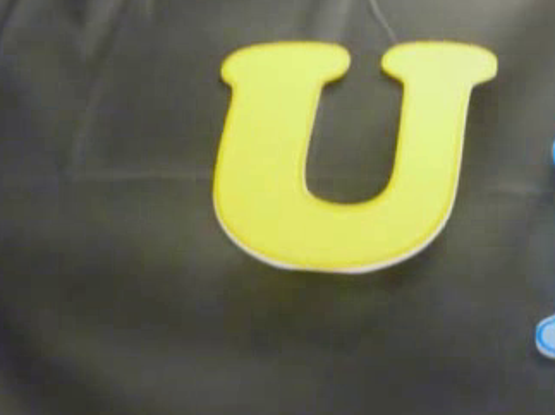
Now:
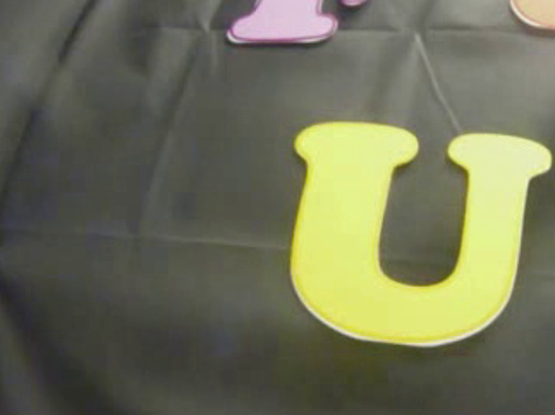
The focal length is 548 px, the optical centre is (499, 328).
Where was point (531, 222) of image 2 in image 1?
[477, 133]
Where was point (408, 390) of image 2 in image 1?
[344, 326]
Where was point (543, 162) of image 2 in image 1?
[489, 68]
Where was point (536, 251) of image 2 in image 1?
[485, 166]
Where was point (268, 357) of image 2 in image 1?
[197, 297]
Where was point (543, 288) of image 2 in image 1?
[495, 207]
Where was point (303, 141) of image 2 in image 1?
[229, 66]
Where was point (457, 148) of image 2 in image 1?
[392, 58]
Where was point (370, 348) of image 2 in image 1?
[301, 279]
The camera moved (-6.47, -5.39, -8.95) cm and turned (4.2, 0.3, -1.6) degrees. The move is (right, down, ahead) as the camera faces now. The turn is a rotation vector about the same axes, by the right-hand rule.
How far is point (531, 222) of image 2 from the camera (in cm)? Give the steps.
Match in image 1: (477, 133)
Lens distortion: too large to triangulate
Estimated depth ~ 72.6 cm
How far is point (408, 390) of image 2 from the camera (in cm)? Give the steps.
Match in image 1: (344, 326)
Lens distortion: too large to triangulate
Estimated depth ~ 70.9 cm
